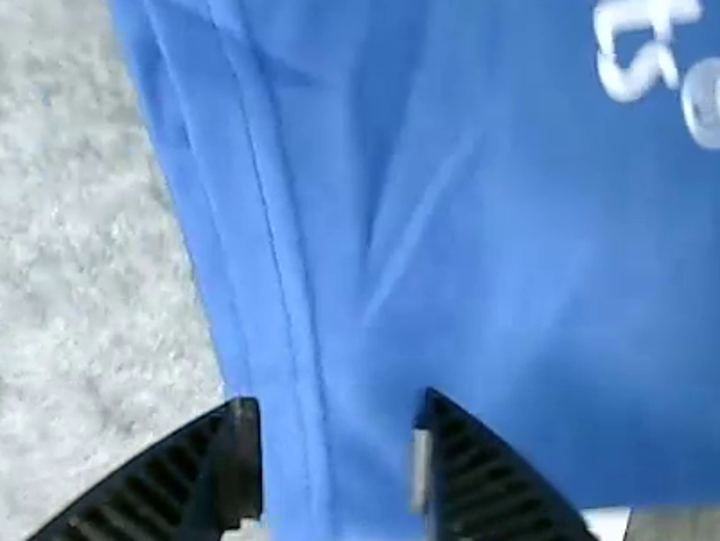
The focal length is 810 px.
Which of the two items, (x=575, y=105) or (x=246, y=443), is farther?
(x=575, y=105)

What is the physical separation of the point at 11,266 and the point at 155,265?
3.0 centimetres

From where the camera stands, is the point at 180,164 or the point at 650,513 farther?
the point at 650,513

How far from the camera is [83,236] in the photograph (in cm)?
16.5

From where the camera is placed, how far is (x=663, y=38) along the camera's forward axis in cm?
16.1

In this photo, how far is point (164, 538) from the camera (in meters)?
0.10

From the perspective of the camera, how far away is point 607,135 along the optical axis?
0.529ft

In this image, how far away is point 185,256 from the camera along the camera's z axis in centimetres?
16.7

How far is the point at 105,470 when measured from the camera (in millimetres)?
185

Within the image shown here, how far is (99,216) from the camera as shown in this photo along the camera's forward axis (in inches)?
6.55

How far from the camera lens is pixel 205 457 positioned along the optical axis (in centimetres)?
11.2

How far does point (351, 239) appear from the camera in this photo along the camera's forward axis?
0.17 meters

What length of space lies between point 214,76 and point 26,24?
44mm

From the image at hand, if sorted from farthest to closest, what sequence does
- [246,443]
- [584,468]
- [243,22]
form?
[584,468]
[243,22]
[246,443]

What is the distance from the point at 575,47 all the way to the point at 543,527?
9.5 cm

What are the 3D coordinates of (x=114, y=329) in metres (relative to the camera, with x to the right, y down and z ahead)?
(-0.053, 0.013, 0.172)

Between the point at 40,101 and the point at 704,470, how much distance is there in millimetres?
160

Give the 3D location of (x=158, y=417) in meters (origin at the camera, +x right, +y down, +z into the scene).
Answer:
(-0.045, 0.033, 0.181)

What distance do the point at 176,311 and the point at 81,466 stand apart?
0.152 ft

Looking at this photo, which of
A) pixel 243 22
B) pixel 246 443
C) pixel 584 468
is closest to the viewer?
pixel 246 443

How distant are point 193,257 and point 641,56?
3.76 inches

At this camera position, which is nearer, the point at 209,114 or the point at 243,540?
the point at 209,114

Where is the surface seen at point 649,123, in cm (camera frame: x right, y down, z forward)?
(5.5, -2.8, 16.2)
